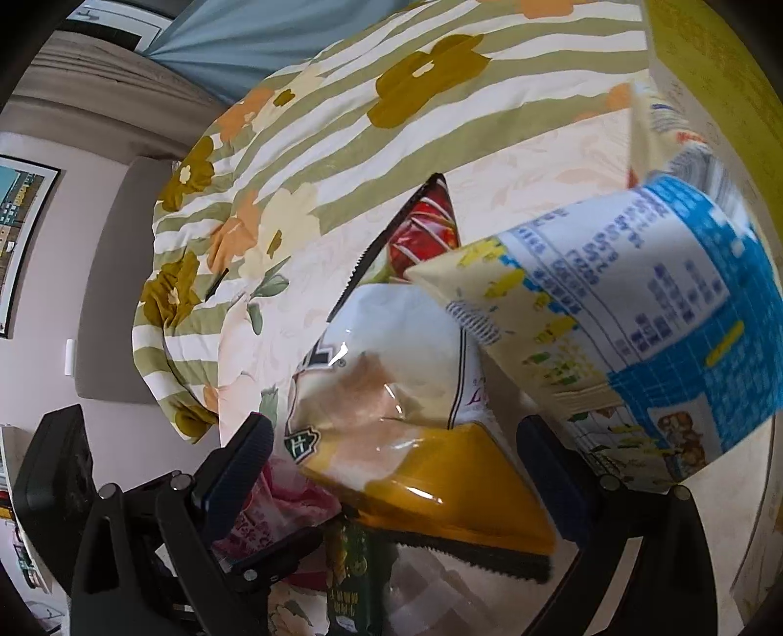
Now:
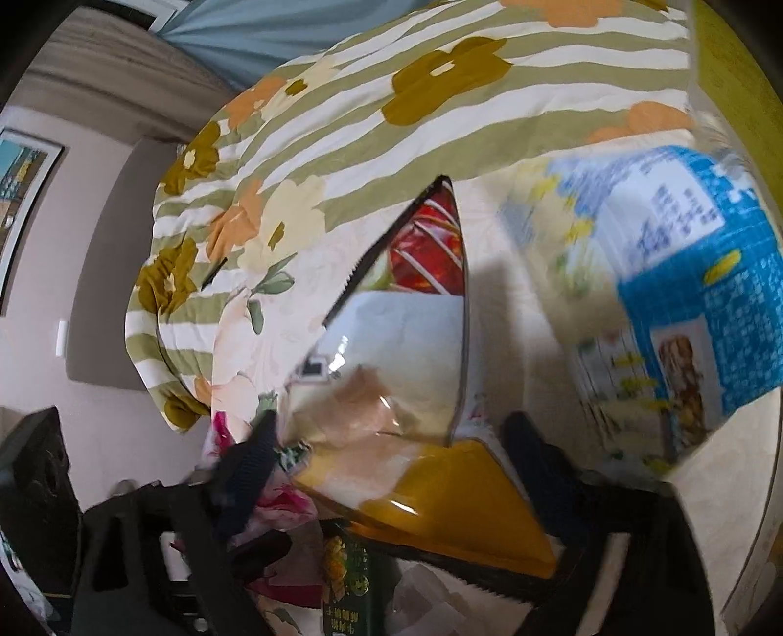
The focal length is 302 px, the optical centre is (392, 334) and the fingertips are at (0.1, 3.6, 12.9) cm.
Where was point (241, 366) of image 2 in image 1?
[244, 366]
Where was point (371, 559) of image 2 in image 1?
[370, 539]
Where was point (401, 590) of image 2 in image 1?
[397, 568]
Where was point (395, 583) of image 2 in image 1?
[392, 561]
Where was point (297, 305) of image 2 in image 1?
[293, 303]
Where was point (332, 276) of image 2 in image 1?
[323, 273]
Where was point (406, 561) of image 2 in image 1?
[411, 547]
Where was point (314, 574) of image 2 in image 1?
[323, 562]
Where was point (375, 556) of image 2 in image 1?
[373, 536]
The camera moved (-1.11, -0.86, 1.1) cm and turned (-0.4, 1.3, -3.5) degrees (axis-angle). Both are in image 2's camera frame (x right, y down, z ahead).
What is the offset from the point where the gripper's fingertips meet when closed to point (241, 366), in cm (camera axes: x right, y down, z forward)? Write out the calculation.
Same point in image 1: (244, 366)
Lens distortion: too large to triangulate
Depth ≈ 22.3 cm
Right of the camera ≈ -12.3 cm
Down from the camera ≈ 2.6 cm
From the fingertips = (right, down, depth) - fingertips = (-12.3, 2.6, 22.3) - (0.1, 3.6, 12.9) = (-12.4, -1.0, 9.4) cm
If I closed now, would that point be between the fingertips? no
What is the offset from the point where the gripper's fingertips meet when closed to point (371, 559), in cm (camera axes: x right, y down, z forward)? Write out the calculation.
Same point in image 1: (370, 539)
Lens distortion: too large to triangulate
Depth ≈ 12.1 cm
Right of the camera ≈ -1.1 cm
Down from the camera ≈ 11.4 cm
From the fingertips = (right, down, depth) - fingertips = (-1.1, 11.4, 12.1) - (0.1, 3.6, 12.9) = (-1.2, 7.8, -0.8) cm
If I closed now, would that point be between the fingertips? no
